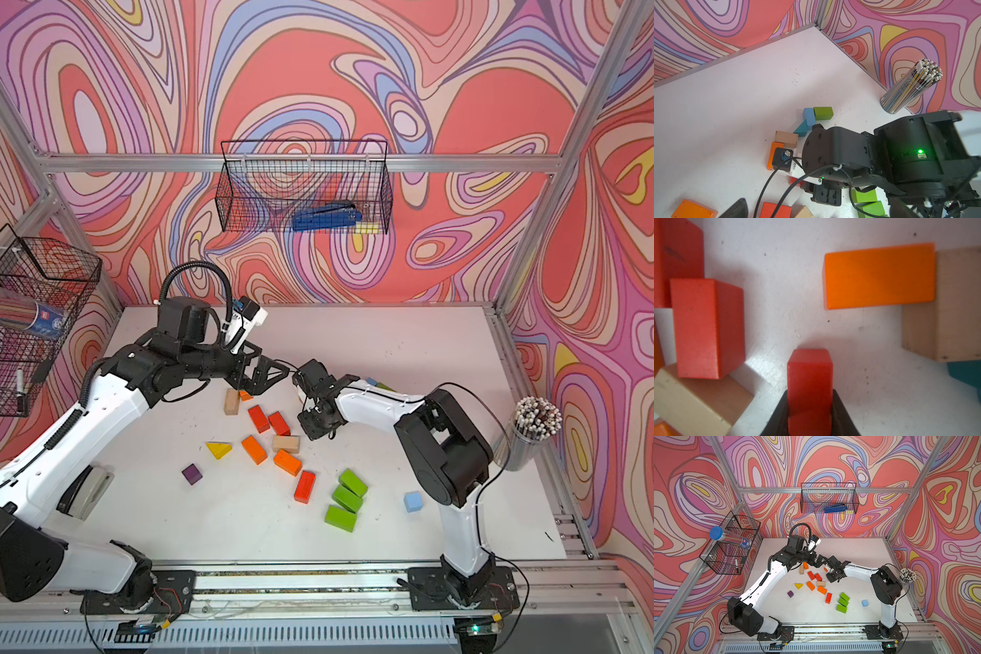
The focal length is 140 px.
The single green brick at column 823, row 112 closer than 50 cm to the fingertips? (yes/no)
yes
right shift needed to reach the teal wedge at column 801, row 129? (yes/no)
no
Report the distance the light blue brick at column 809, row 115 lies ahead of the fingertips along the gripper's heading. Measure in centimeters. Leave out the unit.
32.3
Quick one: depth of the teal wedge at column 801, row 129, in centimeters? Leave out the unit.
39.3
